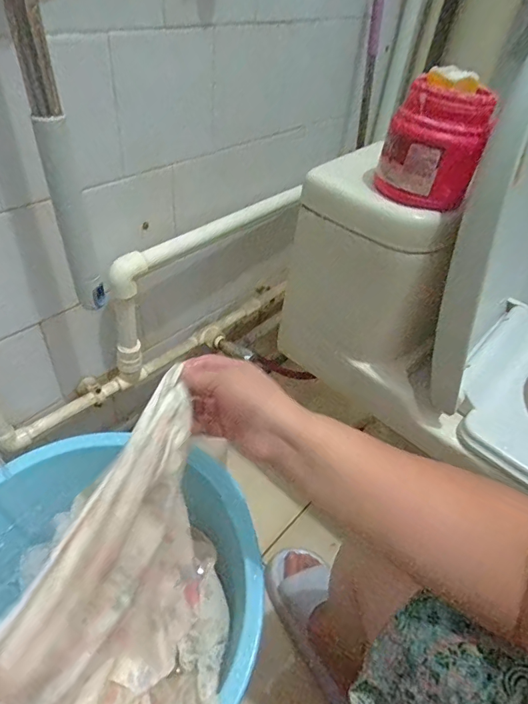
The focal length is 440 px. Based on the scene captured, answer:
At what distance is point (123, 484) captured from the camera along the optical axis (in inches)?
14.44

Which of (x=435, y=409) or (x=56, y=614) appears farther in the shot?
(x=435, y=409)

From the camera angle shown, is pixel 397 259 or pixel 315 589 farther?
pixel 315 589

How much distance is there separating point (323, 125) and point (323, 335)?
1.782 ft

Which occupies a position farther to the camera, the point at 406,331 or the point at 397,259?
the point at 406,331

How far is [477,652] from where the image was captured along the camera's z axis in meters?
0.329

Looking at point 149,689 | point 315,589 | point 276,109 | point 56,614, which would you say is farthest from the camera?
point 276,109

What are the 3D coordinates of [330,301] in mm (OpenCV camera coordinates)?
(89, -68, 593)

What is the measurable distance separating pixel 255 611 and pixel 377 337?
34.8 cm

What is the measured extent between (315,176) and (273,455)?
344 mm

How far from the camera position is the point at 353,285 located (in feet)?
1.831

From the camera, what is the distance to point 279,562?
774mm

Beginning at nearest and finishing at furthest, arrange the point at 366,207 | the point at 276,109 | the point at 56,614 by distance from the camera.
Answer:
the point at 56,614 < the point at 366,207 < the point at 276,109

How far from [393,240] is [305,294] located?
0.546ft

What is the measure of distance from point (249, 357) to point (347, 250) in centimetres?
28.5

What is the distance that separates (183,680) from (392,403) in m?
0.396

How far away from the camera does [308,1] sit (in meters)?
0.749

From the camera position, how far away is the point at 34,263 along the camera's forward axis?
53.2 cm

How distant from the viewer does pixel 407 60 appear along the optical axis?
0.824 m

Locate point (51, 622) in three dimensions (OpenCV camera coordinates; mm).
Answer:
(-162, 206, 337)

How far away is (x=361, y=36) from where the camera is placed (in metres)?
0.745

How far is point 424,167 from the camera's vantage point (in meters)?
0.444

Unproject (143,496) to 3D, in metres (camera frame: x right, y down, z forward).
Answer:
(-0.103, 0.124, 0.379)
